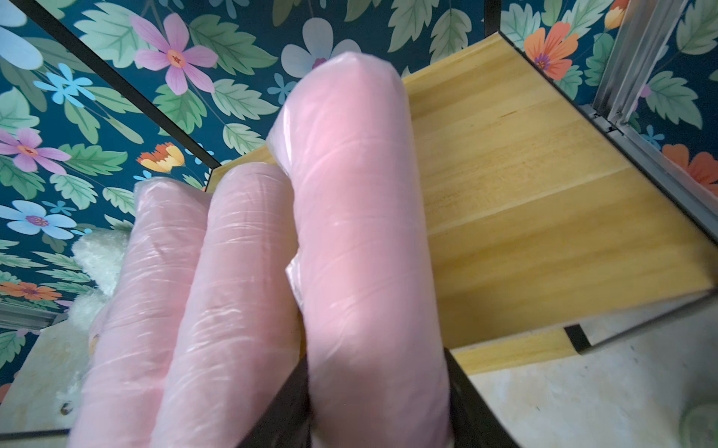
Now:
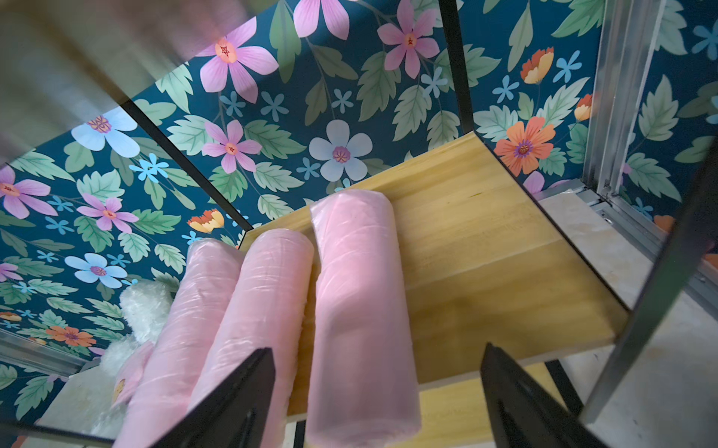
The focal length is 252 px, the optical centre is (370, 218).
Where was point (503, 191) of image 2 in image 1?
[545, 108]
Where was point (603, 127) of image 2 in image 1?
[633, 39]
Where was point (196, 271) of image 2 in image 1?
[148, 220]
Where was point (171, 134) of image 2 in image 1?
[83, 35]
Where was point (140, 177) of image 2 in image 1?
[56, 99]
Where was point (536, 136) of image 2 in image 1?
[556, 49]
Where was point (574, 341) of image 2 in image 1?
[656, 295]
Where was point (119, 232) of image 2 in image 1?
[49, 174]
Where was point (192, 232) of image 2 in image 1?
[146, 172]
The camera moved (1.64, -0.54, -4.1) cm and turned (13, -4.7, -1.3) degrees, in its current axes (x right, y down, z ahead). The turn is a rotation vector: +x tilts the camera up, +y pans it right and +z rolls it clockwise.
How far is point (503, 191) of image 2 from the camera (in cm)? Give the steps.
Same point in image 1: (545, 108)
Lens distortion: small, but non-square pixels can throw off triangulation
Depth by eye ≈ 19.1 cm
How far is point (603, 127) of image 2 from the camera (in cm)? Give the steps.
Same point in image 1: (633, 39)
Lens distortion: small, but non-square pixels can throw off triangulation
Depth by eye ≈ 33.6 cm
